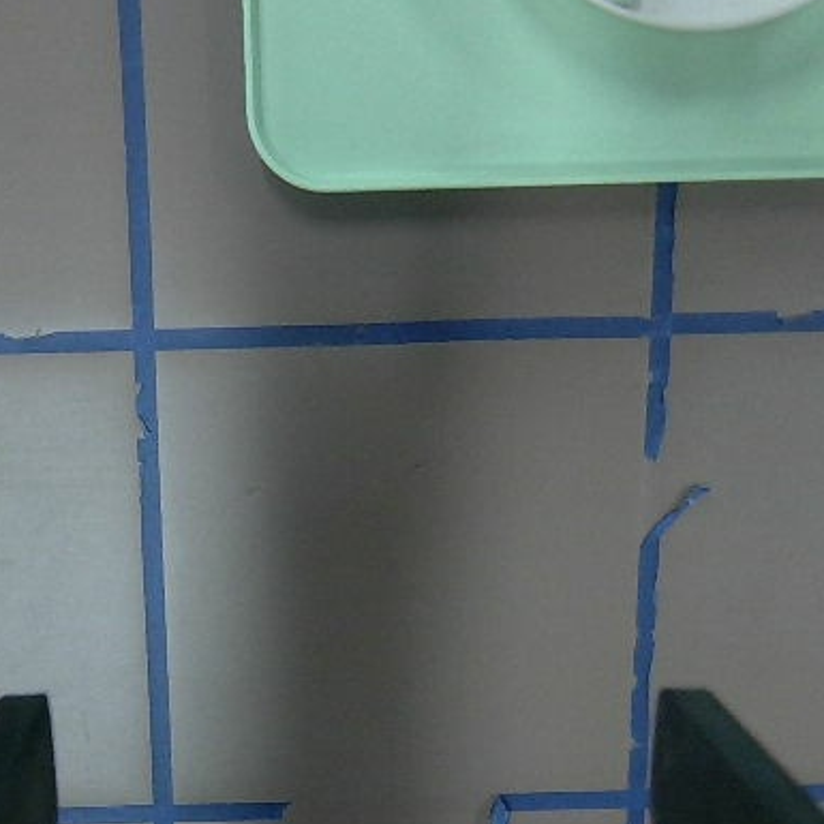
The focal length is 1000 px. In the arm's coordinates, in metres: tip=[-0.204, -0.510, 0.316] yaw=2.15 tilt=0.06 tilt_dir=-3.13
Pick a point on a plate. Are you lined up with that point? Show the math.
Plate: pixel (748, 3)
Spot straight below the gripper: (296, 453)
Error right in the image: about 0.202 m
Error up in the image: about 0.200 m
Image right, in the arm's axes = (cos(yaw), sin(yaw)) = (cos(2.15), sin(2.15)) = (-0.547, 0.837)
Image up, in the arm's axes = (-sin(yaw), cos(yaw)) = (-0.837, -0.547)
Move = error right * image right + error up * image up = 0.202 * (-0.547, 0.837) + 0.200 * (-0.837, -0.547) = (-0.278, 0.060) m
New position = tip + move = (-0.204, -0.510) + (-0.278, 0.060) = (-0.482, -0.450) m
Length of the move = sqrt((-0.278)^2 + 0.060^2) = 0.284 m
Lined up (within 0.02 m)? 0.284 >= 0.02, so no
